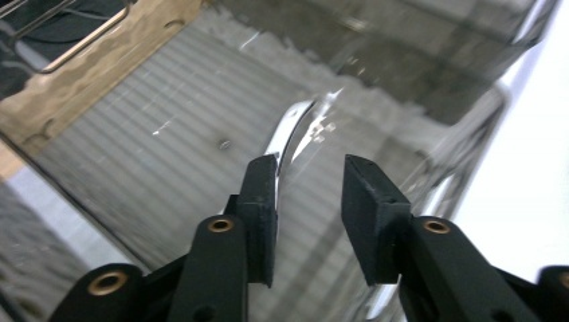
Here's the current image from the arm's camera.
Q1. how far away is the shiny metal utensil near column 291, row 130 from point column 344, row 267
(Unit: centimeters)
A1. Roughly 9.7 centimeters.

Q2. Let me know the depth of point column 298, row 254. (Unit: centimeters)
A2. Roughly 17.6 centimeters.

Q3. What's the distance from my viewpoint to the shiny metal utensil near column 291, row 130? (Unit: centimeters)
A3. Roughly 20.8 centimeters.

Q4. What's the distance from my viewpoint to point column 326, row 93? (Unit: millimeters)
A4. Roughly 223 millimeters.

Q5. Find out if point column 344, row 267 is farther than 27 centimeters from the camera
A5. No.

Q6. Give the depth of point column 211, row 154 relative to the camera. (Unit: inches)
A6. Roughly 8.1 inches.

